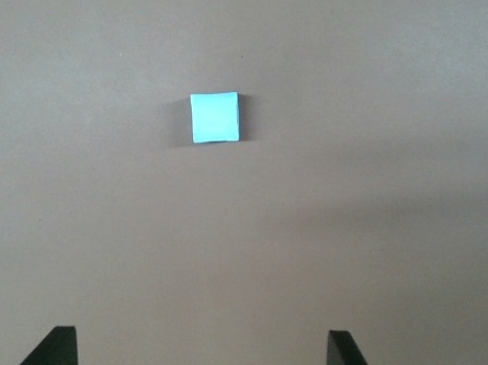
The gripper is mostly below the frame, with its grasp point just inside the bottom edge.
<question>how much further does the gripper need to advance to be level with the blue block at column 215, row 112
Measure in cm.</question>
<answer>38.6 centimetres.</answer>
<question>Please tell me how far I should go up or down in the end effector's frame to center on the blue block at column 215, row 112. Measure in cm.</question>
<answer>Up 13.3 centimetres.</answer>
